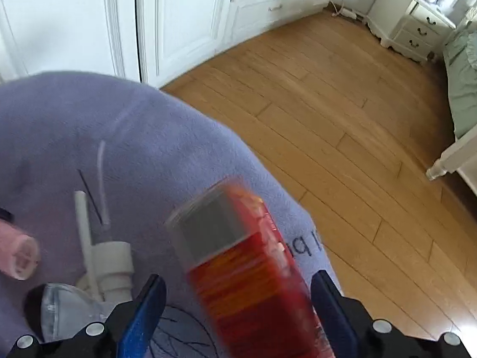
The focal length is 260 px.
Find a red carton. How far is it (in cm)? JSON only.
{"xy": [240, 266], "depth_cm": 11.3}
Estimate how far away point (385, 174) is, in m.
0.960
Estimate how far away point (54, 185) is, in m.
0.142
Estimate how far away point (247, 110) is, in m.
0.936
